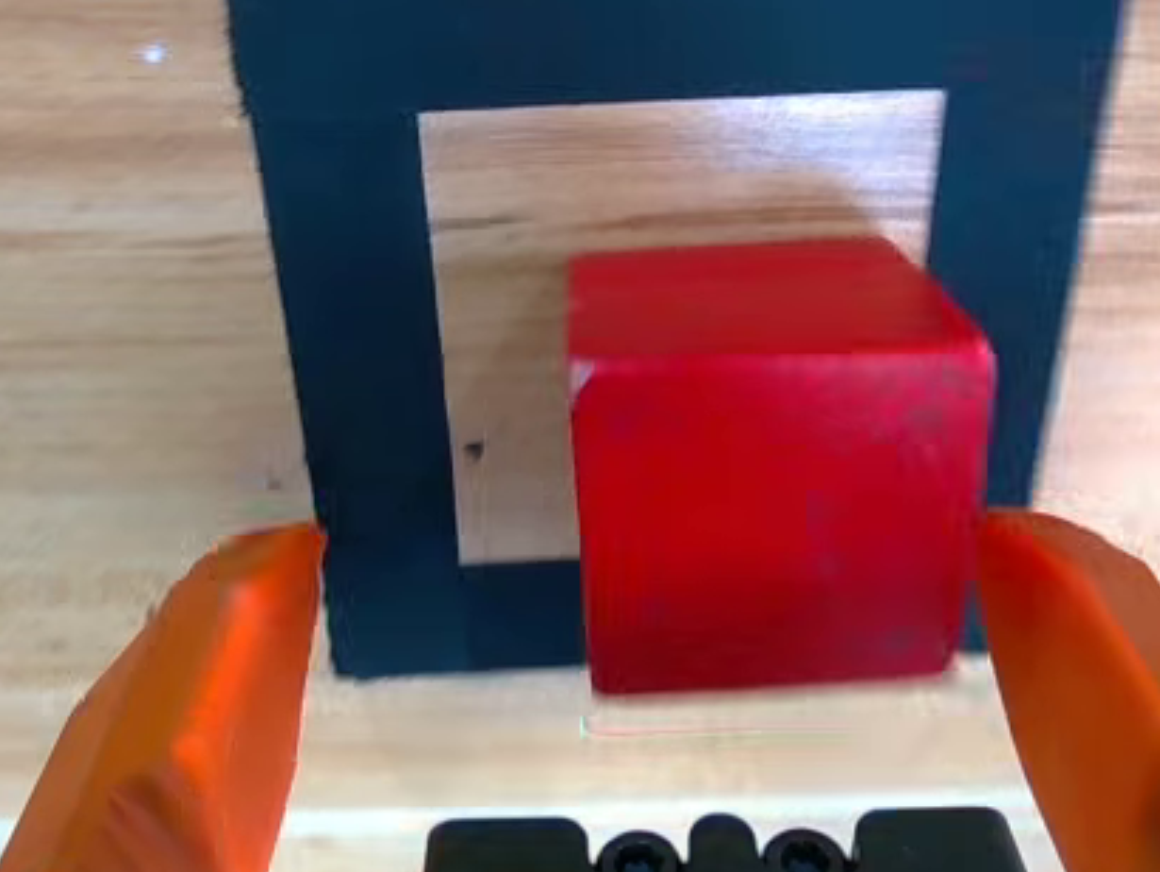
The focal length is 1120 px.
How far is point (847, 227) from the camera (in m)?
0.14
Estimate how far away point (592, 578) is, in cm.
11.4
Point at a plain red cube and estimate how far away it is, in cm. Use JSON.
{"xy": [785, 403], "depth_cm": 10.5}
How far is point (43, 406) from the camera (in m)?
0.15
